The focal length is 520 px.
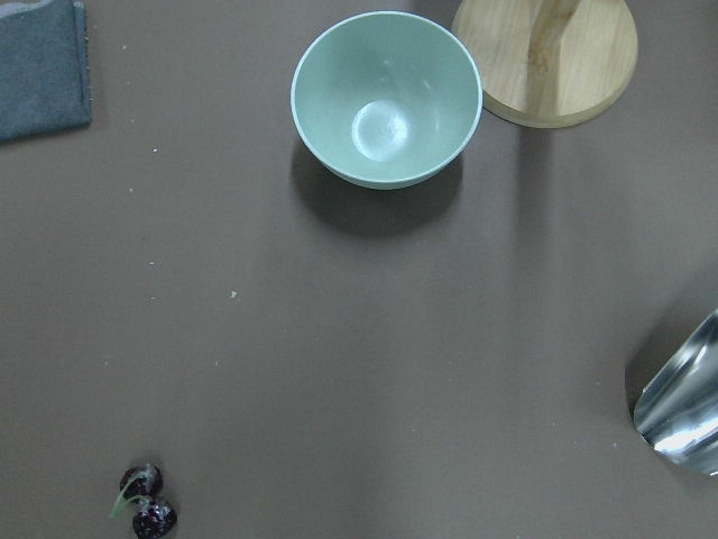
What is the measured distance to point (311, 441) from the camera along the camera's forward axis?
0.369 metres

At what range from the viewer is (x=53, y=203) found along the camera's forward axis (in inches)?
16.33

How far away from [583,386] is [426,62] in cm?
26.6

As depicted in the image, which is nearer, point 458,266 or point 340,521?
point 340,521

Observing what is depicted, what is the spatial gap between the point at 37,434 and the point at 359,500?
0.782 ft

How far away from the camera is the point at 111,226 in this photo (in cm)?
40.9

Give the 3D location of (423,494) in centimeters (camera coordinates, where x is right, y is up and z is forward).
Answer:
(4.4, -15.7, 35.8)

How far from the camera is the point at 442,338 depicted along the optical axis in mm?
381

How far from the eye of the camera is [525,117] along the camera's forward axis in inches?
16.14

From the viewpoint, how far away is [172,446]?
37.1cm

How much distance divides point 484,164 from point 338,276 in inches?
5.73

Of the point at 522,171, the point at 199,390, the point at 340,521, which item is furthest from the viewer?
the point at 522,171

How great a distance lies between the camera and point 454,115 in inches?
15.14

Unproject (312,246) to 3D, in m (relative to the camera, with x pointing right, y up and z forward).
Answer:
(-0.037, 0.016, 0.400)

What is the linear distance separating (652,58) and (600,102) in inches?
2.67

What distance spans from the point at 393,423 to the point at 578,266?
0.592 ft

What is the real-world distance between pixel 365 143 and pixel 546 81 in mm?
153

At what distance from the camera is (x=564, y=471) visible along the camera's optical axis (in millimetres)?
358

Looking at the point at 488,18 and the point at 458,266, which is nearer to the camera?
the point at 458,266

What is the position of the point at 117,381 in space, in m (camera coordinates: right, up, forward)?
(-0.179, -0.084, 0.383)

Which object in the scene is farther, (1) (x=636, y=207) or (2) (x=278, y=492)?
(1) (x=636, y=207)

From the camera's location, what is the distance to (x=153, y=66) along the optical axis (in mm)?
439

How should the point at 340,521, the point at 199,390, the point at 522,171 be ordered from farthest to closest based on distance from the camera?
1. the point at 522,171
2. the point at 199,390
3. the point at 340,521
